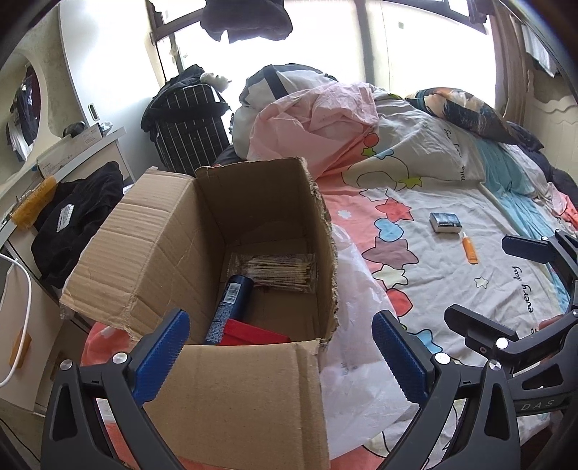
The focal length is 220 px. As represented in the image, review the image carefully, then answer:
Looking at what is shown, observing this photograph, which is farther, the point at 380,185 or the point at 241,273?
the point at 380,185

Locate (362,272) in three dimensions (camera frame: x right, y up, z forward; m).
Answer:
(0.109, -0.033, 0.283)

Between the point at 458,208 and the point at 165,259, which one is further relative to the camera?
the point at 458,208

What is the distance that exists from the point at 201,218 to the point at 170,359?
254mm

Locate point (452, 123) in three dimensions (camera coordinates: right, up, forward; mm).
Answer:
(580, 418, 488)

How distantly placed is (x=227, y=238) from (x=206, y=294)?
0.12 m

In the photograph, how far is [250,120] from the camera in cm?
60.4

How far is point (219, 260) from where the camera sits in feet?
1.18

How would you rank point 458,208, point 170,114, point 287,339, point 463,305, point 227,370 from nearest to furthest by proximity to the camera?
1. point 227,370
2. point 287,339
3. point 463,305
4. point 458,208
5. point 170,114

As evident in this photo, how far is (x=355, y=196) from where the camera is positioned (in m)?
0.48

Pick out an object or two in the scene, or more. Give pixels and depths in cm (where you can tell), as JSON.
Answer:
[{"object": "open brown cardboard box", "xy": [231, 275]}, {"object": "wide window", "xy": [415, 43]}, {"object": "white dresser", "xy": [96, 148]}, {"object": "dark checked suitcase", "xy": [190, 134], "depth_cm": 75.3}]

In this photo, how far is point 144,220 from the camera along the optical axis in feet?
0.71

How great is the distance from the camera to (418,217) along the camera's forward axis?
394 mm

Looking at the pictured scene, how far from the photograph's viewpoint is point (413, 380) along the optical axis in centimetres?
6.3

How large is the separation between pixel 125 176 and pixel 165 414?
2.240ft

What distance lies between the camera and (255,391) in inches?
4.01

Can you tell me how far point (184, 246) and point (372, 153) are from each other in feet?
1.62

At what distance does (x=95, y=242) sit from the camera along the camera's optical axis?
177 millimetres
